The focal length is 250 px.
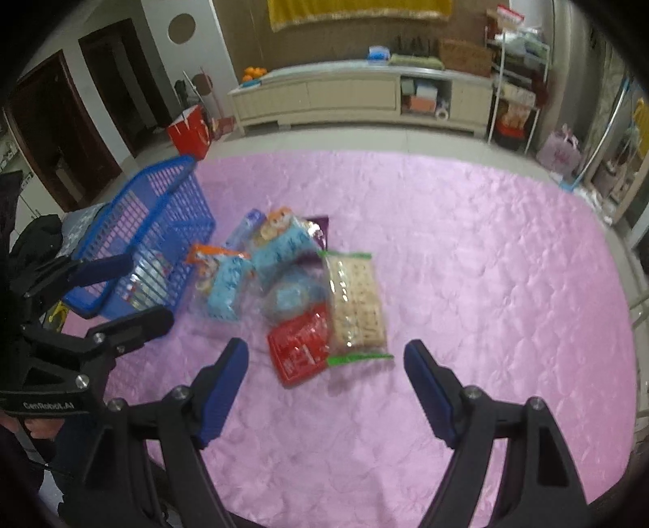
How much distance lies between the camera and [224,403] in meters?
0.08

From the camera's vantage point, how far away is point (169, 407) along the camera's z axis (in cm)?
6.1

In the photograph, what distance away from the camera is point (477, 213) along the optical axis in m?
0.31

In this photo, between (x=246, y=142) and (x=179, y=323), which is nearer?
(x=179, y=323)

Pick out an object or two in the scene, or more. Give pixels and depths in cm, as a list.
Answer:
- red packet (298, 349): 23.4 cm
- blue basket (150, 228): 22.2 cm
- long cracker pack (357, 301): 24.7 cm
- red paper bag (189, 130): 126.2 cm

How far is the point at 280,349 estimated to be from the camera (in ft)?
0.78

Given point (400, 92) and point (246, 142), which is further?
point (246, 142)

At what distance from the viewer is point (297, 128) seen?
57.02 inches

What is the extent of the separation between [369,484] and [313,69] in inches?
67.34

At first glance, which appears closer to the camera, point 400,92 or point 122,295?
point 122,295

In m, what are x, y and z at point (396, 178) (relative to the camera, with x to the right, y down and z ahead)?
(0.113, -0.157, 0.374)

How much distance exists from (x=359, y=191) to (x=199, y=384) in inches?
13.74

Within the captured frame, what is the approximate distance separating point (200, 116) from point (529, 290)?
81.85 inches

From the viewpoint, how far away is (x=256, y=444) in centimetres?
19.5

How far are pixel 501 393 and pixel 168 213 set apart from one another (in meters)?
0.42

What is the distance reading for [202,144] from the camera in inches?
57.33

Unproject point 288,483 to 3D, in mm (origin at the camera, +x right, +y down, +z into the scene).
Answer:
(-36, 194, 169)

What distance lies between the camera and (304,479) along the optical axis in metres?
0.17
